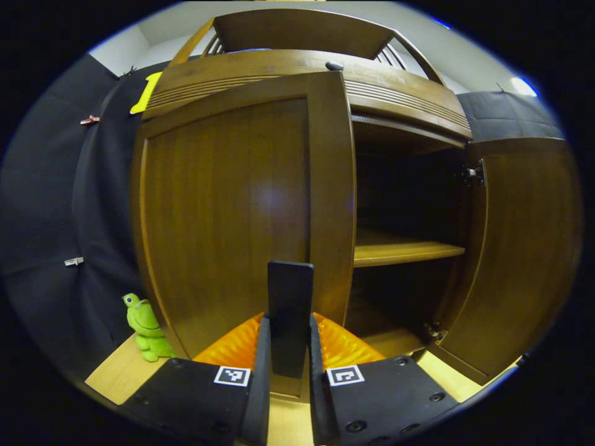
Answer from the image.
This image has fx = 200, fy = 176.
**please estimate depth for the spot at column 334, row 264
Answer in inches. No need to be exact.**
6 inches

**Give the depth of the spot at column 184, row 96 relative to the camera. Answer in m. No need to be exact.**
0.19 meters

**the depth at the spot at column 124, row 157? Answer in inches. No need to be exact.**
20 inches

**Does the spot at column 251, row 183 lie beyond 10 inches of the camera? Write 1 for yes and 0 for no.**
0

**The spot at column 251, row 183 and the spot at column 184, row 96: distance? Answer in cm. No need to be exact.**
20 centimeters

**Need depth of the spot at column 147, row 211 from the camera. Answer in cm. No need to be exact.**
20 centimeters

